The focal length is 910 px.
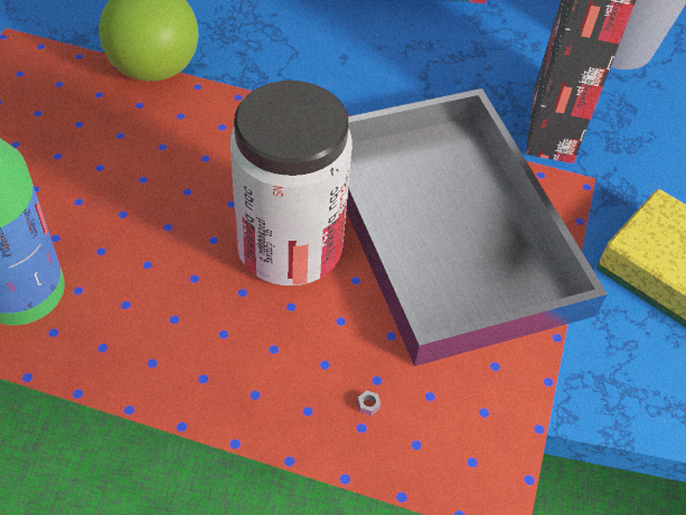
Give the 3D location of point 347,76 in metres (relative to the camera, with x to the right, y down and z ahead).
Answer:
(0.004, -0.150, 0.758)

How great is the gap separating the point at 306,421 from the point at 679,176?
1.169 feet

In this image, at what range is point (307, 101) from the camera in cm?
55.6

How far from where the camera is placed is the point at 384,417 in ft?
1.890

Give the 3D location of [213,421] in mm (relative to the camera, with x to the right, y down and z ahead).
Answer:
(-81, 102, 568)

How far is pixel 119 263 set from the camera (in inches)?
24.97

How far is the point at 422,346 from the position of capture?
0.580m

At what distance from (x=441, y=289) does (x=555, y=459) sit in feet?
3.105

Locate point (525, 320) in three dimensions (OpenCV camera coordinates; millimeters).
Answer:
(119, 41, 599)

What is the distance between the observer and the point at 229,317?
0.613m

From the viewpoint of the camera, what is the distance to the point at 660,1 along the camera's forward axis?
712 millimetres

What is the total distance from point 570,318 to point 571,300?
0.020m

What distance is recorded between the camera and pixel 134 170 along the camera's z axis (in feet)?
2.248

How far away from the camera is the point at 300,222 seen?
0.569m

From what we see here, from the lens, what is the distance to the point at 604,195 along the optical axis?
2.284 ft
